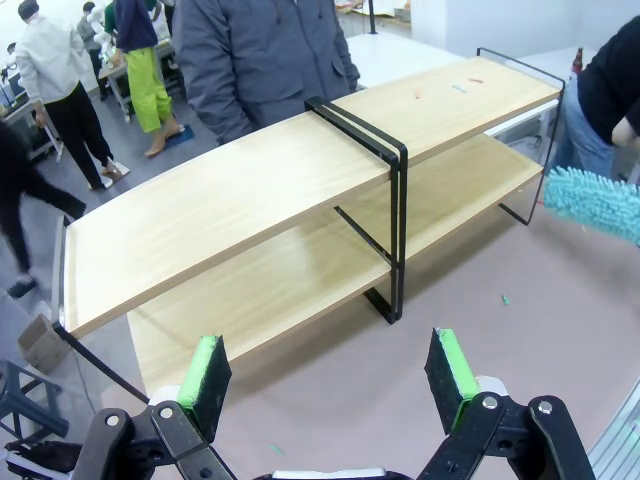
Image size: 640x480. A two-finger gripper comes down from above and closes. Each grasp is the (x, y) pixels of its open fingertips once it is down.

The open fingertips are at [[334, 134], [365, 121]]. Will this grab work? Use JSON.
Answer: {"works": true}

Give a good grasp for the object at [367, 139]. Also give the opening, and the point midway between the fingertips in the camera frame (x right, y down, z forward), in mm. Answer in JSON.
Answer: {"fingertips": [[342, 152], [387, 126]], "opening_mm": 80, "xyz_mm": [57, -133, 439]}

